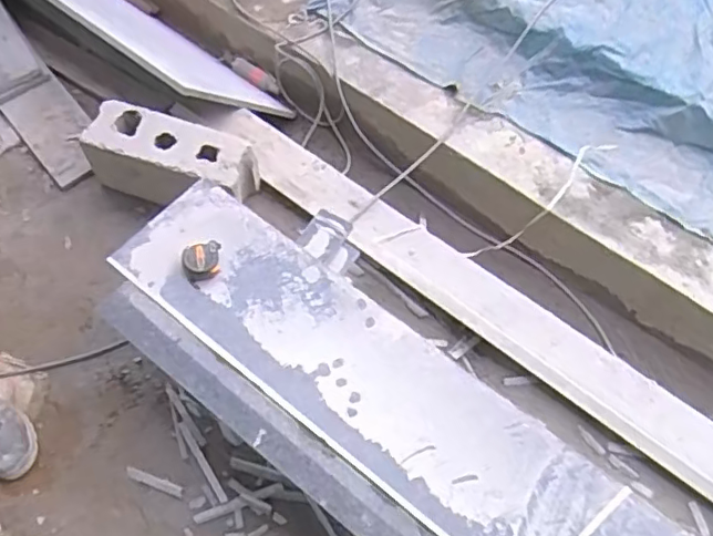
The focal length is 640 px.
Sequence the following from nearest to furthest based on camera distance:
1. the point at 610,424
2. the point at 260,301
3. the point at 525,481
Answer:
1. the point at 525,481
2. the point at 260,301
3. the point at 610,424

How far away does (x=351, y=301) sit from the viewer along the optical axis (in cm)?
124.4

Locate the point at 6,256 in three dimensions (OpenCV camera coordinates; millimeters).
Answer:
(-838, -28, 1528)

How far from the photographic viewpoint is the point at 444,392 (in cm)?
115.9

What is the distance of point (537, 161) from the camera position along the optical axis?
1.77 m

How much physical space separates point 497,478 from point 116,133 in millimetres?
1106

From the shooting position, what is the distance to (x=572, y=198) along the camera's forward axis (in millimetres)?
1724

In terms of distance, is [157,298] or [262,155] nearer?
[157,298]

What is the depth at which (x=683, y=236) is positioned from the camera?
1.68 m

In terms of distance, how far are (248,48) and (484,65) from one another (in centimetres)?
72.2

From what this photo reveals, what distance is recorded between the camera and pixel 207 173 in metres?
1.50

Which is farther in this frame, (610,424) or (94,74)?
(94,74)

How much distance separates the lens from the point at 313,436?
3.673ft

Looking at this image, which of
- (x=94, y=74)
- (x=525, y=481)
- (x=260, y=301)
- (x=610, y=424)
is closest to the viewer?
(x=525, y=481)

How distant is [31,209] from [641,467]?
1550 millimetres

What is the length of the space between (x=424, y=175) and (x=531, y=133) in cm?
33.7

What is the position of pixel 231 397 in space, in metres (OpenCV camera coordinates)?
(-0.220, 0.228, 1.128)

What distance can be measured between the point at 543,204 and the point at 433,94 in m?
0.45

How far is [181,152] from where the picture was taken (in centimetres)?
148.3

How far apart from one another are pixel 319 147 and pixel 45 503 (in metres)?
1.23

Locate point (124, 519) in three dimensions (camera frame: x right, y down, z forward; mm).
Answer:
(-456, 495, 1257)

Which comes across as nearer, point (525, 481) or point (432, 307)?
point (525, 481)

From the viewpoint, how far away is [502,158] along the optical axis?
5.822 ft
